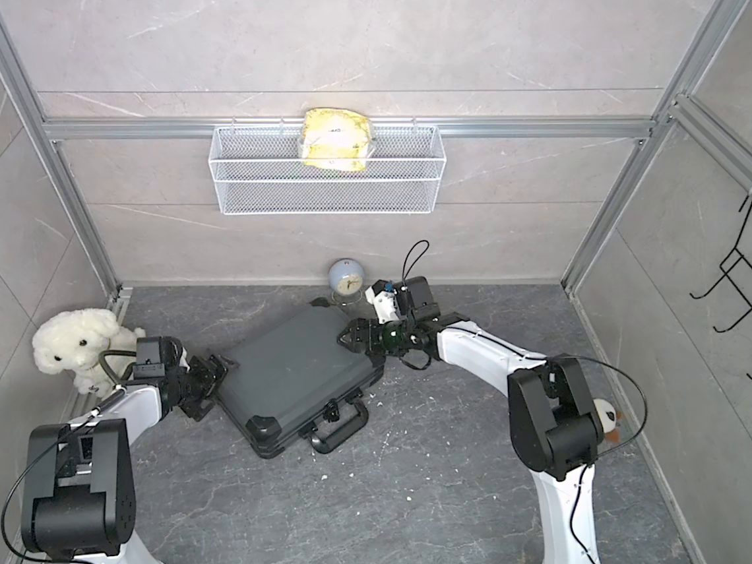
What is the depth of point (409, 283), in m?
0.827
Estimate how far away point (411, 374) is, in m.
1.057
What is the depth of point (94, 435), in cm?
52.3
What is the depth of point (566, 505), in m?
0.602
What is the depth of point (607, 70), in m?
0.880
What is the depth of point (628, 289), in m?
1.051
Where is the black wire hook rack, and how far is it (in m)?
(743, 309), 0.756 m
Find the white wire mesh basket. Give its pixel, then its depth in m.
(248, 173), 0.906 m
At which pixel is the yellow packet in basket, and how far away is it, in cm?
(334, 140), 87.7 cm
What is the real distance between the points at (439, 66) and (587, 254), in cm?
61.9
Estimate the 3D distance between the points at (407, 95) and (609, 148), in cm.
44.9
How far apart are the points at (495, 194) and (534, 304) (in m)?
0.309
